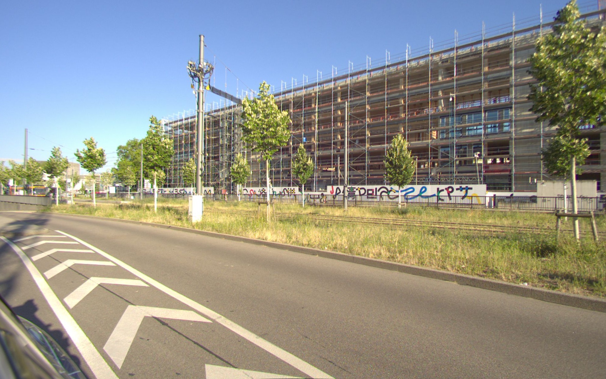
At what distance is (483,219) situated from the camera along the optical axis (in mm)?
18027

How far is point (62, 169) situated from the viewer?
1266 inches

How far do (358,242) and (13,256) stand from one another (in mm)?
8679

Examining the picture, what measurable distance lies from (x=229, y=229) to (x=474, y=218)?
55.6ft

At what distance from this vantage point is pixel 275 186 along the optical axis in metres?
61.7

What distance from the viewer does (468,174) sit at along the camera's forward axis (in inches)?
1587

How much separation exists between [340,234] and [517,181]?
117 ft

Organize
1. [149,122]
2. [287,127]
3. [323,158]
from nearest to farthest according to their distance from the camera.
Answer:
[287,127], [149,122], [323,158]

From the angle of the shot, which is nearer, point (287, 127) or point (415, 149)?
point (287, 127)

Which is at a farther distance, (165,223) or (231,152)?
(231,152)

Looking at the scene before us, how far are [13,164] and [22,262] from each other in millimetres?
51481

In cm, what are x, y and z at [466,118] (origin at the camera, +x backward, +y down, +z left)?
(-4070, -875, -2173)

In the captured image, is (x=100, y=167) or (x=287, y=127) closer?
(x=287, y=127)

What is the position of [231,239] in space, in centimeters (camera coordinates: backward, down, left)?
(-960, 150, 202)

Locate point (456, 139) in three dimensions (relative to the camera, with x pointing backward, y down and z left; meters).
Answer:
(-40.74, -6.16, -20.45)

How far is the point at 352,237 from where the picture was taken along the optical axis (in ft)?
31.6

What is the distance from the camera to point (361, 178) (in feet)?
158

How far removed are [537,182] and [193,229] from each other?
39.5m

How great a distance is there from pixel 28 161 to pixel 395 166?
42.6 metres

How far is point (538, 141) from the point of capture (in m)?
36.0

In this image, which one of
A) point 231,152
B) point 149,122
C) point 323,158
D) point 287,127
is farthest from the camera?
point 231,152

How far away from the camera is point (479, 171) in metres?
39.7

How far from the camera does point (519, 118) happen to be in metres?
35.7
